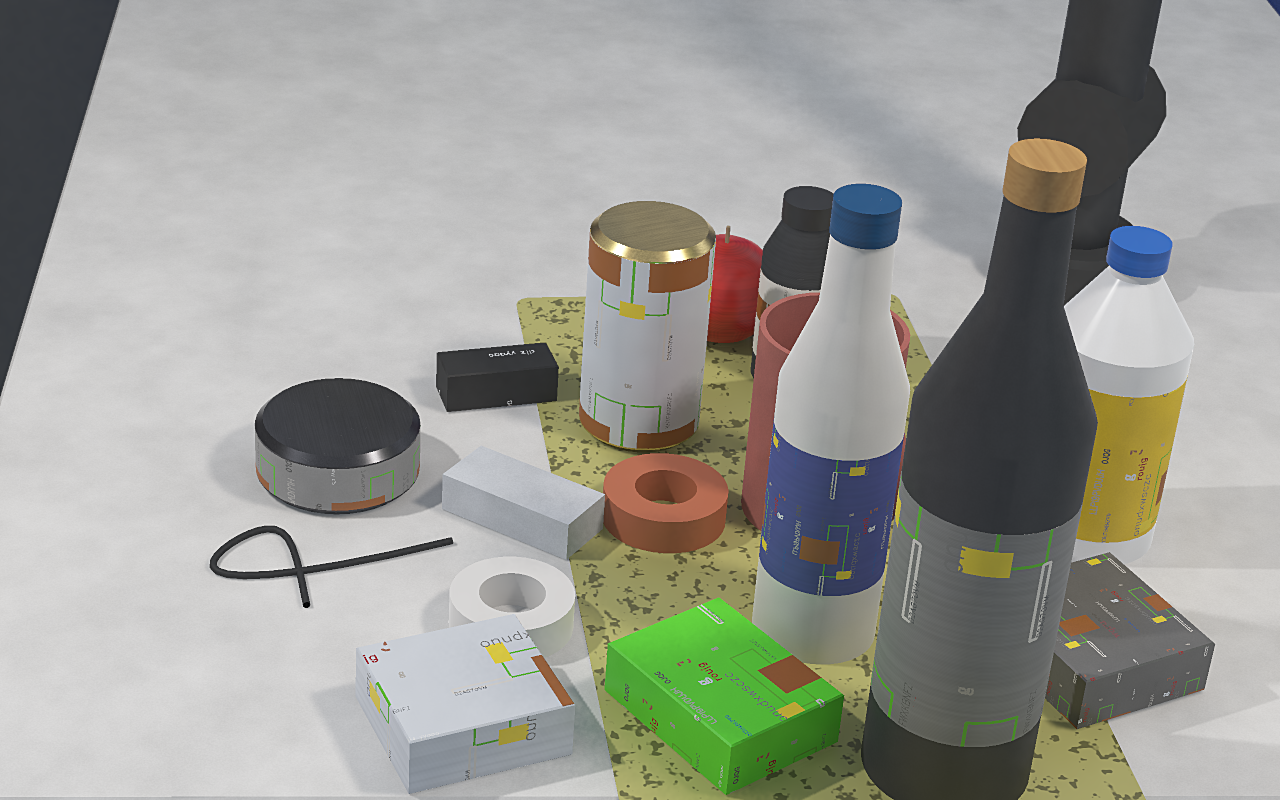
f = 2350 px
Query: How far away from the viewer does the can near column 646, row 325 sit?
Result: 1.22 meters
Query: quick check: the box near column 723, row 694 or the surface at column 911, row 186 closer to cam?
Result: the box near column 723, row 694
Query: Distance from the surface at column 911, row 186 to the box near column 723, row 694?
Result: 0.61 meters
